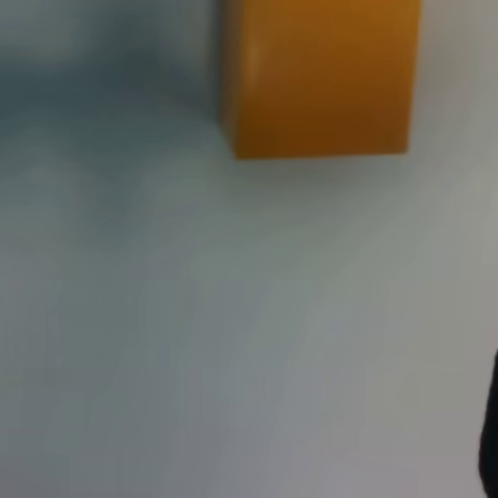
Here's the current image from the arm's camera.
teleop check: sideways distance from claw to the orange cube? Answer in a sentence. The TCP must translate sideways to align with the orange cube, by 36 mm right.
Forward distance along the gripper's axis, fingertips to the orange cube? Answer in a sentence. The approach-axis offset between the TCP and the orange cube is 99 mm.
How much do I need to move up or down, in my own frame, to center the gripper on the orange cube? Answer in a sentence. In the end effector frame, the vertical misalignment between the approach axis and the orange cube is 25 mm up.
